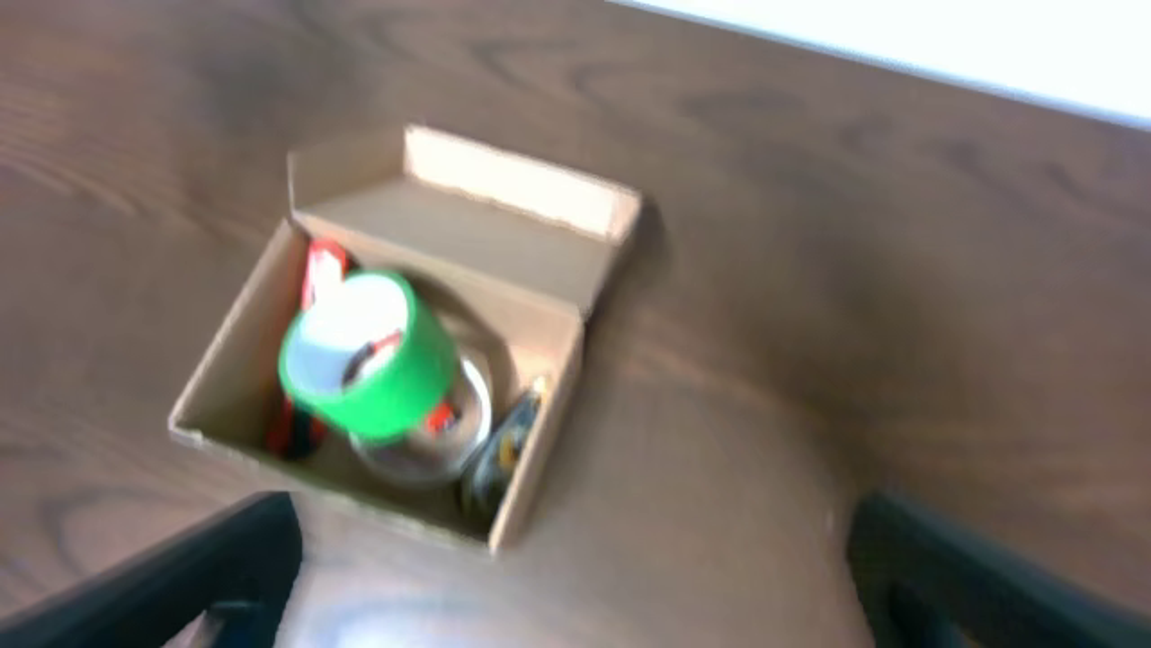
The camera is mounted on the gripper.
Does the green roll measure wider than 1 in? Yes.
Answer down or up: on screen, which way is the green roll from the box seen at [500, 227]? Down.
